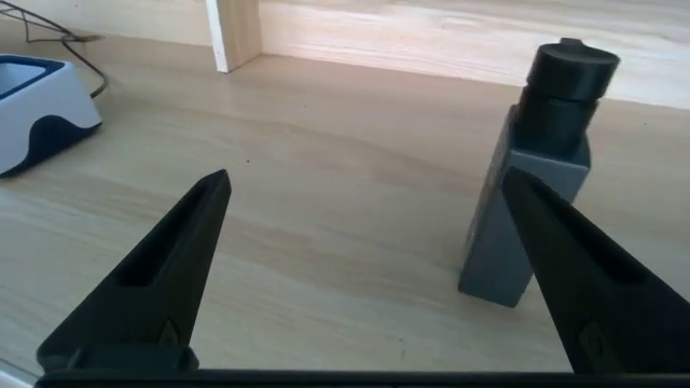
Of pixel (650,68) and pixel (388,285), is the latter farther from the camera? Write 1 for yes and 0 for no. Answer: 0
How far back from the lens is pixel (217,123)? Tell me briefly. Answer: Close to 0.384 m.
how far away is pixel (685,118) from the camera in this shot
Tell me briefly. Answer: 0.413 m from the camera.
